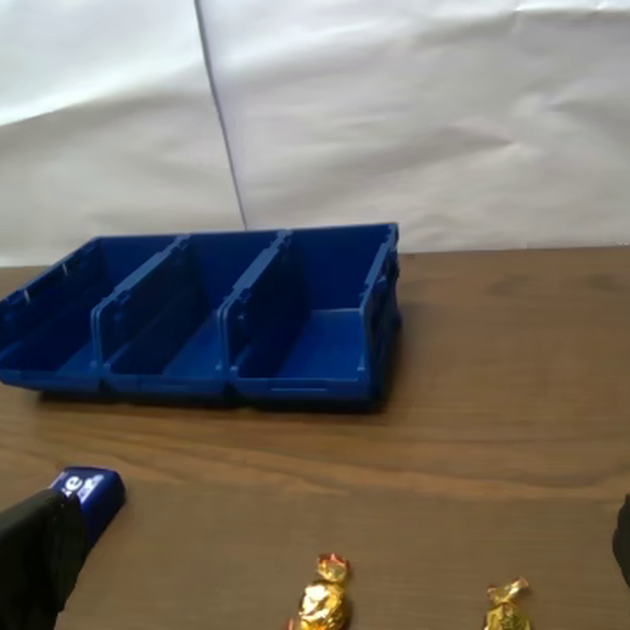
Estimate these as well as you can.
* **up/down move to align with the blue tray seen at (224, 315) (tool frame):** down: 10.6 cm
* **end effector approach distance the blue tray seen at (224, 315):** 26.5 cm
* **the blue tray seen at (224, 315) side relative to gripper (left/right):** left
